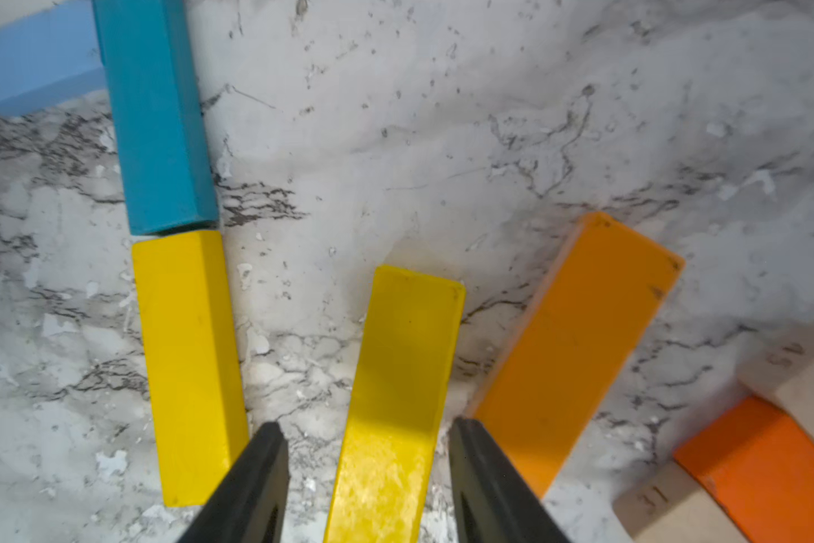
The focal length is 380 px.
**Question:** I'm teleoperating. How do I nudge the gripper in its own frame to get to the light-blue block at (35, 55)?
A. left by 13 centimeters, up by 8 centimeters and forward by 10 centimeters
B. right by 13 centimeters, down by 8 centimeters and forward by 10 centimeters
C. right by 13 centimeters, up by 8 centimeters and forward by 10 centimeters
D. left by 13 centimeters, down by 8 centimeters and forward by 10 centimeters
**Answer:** A.

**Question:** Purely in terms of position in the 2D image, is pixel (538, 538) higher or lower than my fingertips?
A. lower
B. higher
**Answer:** A.

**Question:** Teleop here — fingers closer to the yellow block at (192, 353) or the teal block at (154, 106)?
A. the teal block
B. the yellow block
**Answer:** B.

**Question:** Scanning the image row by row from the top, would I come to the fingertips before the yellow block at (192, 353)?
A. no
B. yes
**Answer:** A.

